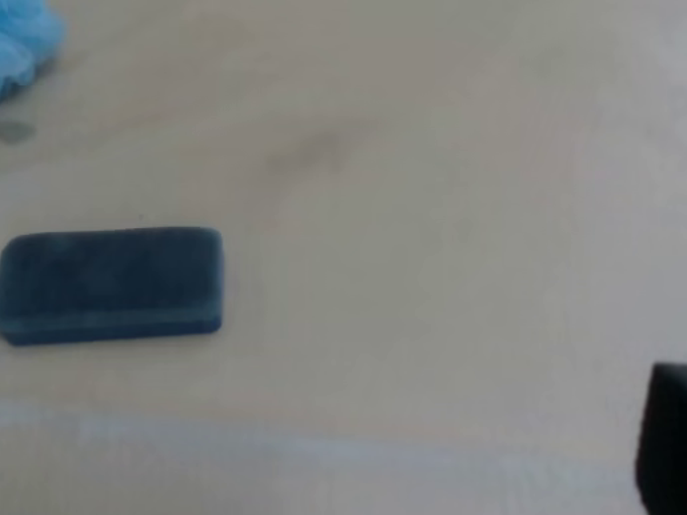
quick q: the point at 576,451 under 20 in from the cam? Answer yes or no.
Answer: Yes.
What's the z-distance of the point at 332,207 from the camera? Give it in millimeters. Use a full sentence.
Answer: In this image, the depth of the point at 332,207 is roughly 466 mm.
